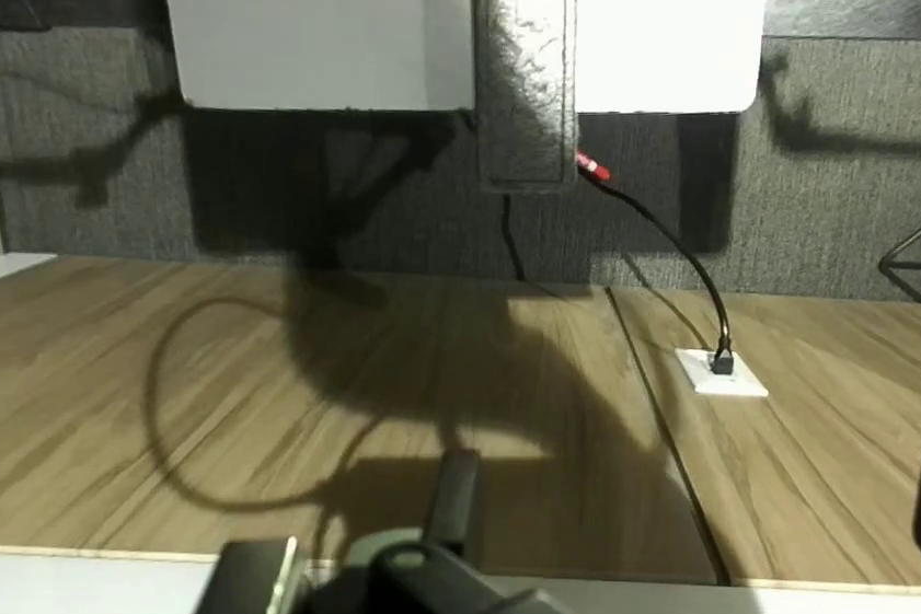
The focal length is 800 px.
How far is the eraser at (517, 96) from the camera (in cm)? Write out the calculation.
True size ≈ 4.7 cm
Edge pixels: (478, 97), (574, 96)
Size in pixels = √((574 − 478)² + (97 − 96)²) = 96 px
Depth = focal length × true size / size in pixels = 800 × 4.7 / 96 = 39.2 cm
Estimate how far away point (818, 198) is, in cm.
133.3
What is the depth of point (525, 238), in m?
1.31
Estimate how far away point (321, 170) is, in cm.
125.9
